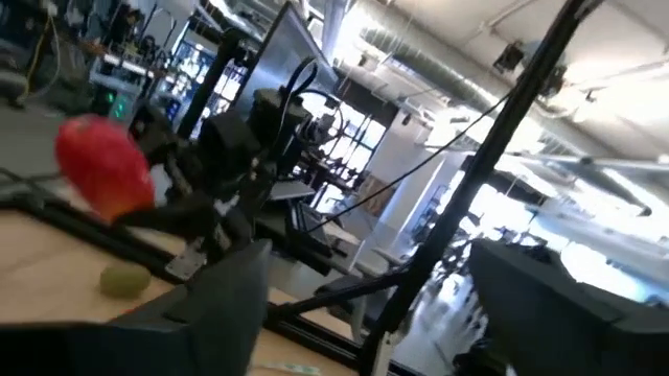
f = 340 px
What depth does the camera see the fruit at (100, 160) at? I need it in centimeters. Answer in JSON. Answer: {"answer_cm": 22.6}
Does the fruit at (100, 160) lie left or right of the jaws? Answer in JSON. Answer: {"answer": "left"}
